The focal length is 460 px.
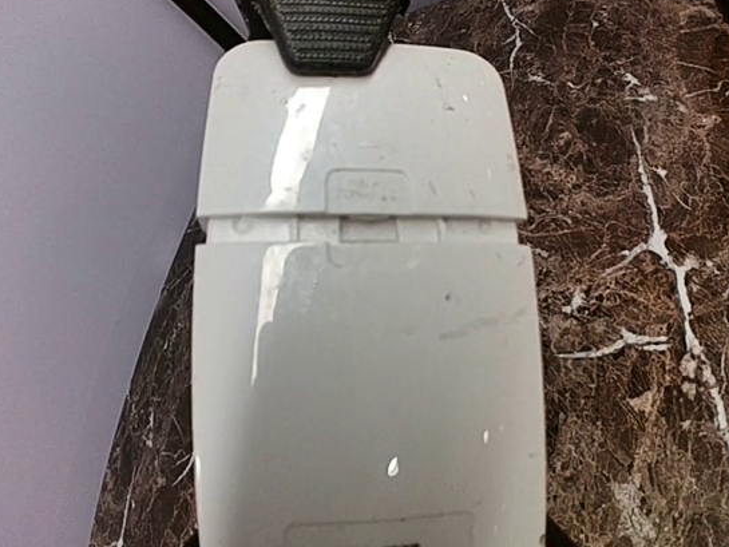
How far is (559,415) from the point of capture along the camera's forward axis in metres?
0.247

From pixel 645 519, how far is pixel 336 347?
0.769 feet

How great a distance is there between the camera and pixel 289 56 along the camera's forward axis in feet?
0.229

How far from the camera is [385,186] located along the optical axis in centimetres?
6.7

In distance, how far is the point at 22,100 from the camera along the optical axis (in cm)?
46.7

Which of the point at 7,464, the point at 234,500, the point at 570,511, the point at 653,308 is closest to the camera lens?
the point at 234,500

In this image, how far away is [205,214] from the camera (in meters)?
0.064

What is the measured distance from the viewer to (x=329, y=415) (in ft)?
0.199

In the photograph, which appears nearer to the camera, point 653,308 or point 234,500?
point 234,500

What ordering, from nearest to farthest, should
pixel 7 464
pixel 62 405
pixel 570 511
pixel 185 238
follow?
pixel 570 511
pixel 7 464
pixel 62 405
pixel 185 238

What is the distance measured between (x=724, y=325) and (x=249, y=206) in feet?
0.886

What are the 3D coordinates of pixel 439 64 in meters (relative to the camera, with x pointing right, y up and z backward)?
(0.013, 0.036, -0.072)

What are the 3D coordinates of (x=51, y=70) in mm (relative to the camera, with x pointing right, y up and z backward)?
(-443, 286, -500)

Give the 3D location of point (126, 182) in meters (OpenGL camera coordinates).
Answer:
(-0.350, 0.133, -0.604)

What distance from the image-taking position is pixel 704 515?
0.171m

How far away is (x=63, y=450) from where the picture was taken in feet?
1.584

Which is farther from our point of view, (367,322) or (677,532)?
(677,532)

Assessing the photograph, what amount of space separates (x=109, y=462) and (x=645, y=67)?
2.411ft

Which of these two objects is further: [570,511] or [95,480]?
[95,480]

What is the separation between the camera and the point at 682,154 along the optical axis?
0.265 meters

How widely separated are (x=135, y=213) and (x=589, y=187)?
1.931 feet

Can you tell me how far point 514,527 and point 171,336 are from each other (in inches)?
21.27

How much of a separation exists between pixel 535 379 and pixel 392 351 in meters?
0.022
